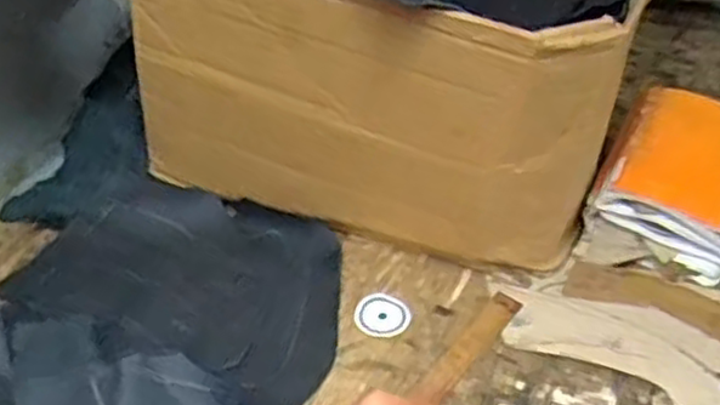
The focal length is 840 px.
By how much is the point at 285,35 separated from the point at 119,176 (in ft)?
0.787

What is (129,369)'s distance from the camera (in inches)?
20.16

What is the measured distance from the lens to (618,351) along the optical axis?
0.581 m

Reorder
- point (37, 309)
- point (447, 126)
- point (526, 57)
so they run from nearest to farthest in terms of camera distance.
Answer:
point (526, 57) → point (447, 126) → point (37, 309)

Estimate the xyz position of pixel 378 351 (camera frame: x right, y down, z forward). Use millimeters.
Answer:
(13, 105, 592)

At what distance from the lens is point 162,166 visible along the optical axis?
693 millimetres

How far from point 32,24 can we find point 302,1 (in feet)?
0.917

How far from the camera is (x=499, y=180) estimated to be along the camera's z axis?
0.572 meters

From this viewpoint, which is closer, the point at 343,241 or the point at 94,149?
the point at 343,241

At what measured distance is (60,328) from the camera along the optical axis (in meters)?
0.585

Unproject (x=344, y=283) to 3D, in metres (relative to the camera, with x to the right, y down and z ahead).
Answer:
(-0.012, 0.062, 0.644)

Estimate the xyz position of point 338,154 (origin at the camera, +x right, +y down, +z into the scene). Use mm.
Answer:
(-15, -34, 606)

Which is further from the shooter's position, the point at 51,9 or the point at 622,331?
the point at 51,9

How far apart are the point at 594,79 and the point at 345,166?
18.7cm

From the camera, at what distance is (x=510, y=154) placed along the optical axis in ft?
1.821

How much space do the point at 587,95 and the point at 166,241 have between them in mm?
340

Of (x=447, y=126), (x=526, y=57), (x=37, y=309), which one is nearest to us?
(x=526, y=57)

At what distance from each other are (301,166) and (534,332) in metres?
0.209

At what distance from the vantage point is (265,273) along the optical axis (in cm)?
65.4

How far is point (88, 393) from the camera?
0.503m

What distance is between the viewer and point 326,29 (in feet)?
1.767

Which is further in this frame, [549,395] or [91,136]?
[91,136]

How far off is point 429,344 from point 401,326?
2.6 cm
